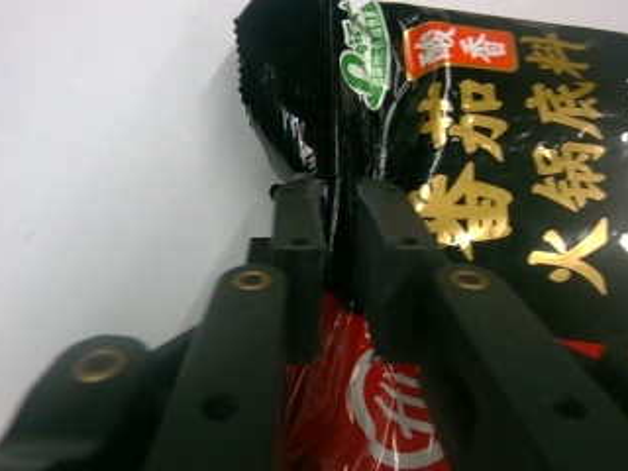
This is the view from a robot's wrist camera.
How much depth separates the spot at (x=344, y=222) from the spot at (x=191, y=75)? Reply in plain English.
4.7cm farther.
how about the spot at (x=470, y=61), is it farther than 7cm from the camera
Yes.
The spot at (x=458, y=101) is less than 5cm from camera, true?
No.
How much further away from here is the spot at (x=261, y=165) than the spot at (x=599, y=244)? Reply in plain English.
4.0cm, approximately.
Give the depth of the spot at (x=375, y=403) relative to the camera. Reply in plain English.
Maybe 9.3cm.
